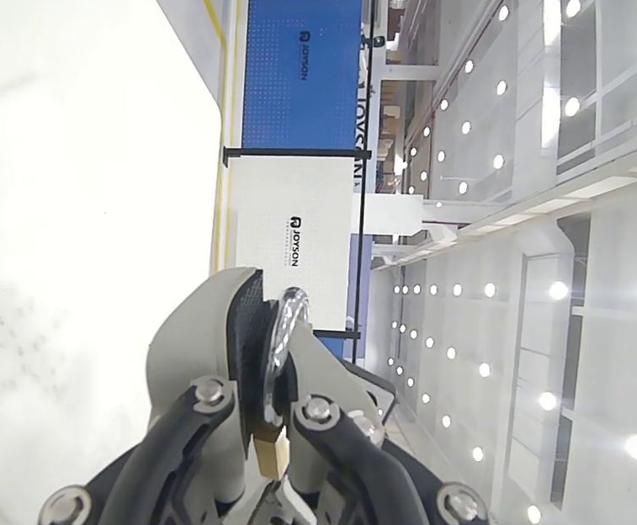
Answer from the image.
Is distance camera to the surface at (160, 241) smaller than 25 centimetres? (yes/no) No
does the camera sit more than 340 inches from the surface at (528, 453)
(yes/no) No
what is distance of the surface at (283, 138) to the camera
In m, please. 3.120 metres
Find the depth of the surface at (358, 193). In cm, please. 318.9 centimetres
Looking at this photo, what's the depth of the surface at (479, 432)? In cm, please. 745.2 centimetres
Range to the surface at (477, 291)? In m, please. 8.125 metres
